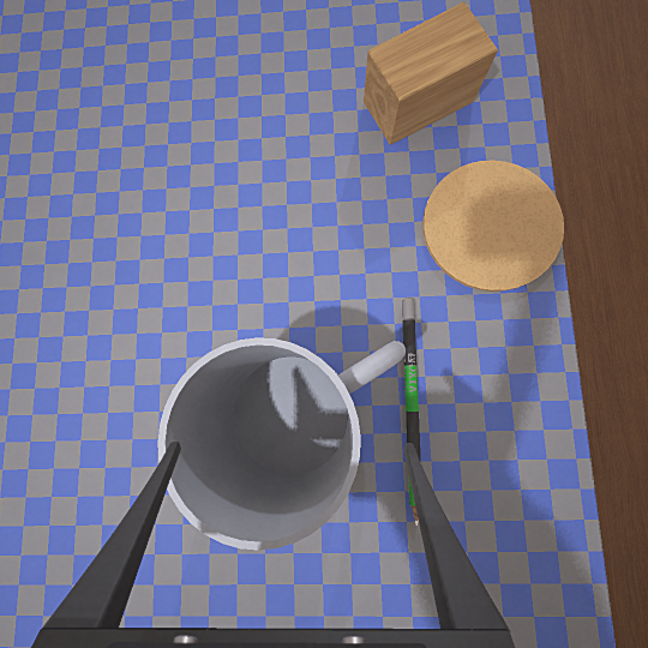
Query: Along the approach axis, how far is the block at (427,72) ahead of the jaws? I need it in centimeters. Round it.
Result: roughly 19 centimeters
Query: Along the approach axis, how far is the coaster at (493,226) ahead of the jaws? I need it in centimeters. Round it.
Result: roughly 16 centimeters
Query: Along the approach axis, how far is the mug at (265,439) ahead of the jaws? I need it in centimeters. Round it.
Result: roughly 7 centimeters
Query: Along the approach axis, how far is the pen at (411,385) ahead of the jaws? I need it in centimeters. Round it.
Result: roughly 9 centimeters
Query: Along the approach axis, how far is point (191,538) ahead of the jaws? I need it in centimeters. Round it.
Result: roughly 3 centimeters
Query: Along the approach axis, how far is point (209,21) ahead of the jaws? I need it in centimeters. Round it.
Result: roughly 29 centimeters
